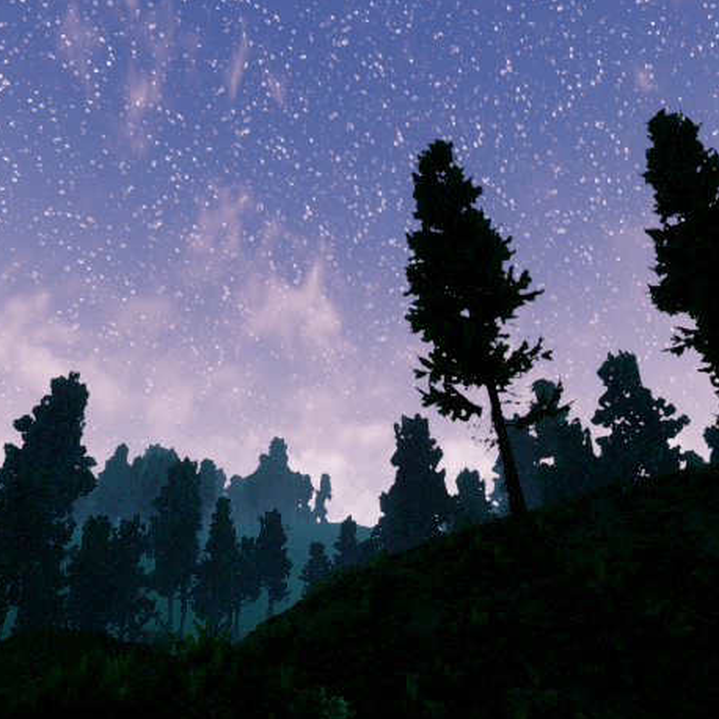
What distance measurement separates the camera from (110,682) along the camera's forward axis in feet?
17.8

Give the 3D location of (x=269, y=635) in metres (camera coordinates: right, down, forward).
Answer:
(-1.74, 5.53, 10.20)

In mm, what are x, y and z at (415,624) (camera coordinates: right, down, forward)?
(1080, 4825, 9017)

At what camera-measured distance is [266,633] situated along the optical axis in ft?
34.2

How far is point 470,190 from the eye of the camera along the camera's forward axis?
2102 cm

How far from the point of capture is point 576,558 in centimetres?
980

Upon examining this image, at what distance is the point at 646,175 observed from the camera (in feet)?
70.4

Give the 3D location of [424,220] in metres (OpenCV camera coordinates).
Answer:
(2.98, -6.06, 21.74)

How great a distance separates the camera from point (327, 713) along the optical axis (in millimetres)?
3266

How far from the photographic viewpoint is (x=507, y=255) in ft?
62.0

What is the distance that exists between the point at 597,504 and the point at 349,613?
22.4 ft

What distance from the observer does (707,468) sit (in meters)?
11.6

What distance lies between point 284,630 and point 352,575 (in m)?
3.77

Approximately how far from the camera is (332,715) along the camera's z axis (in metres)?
3.32
